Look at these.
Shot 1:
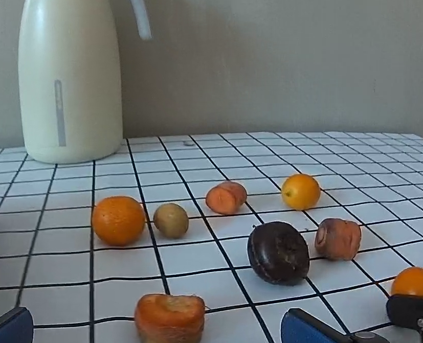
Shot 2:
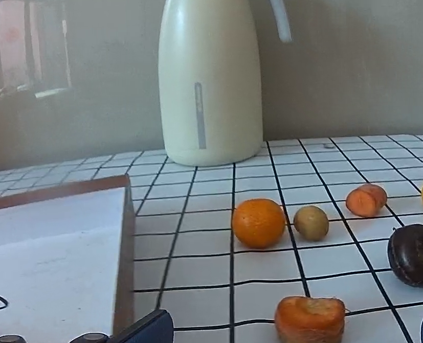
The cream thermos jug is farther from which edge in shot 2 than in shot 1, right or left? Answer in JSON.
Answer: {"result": "left"}
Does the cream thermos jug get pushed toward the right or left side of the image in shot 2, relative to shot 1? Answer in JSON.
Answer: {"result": "right"}
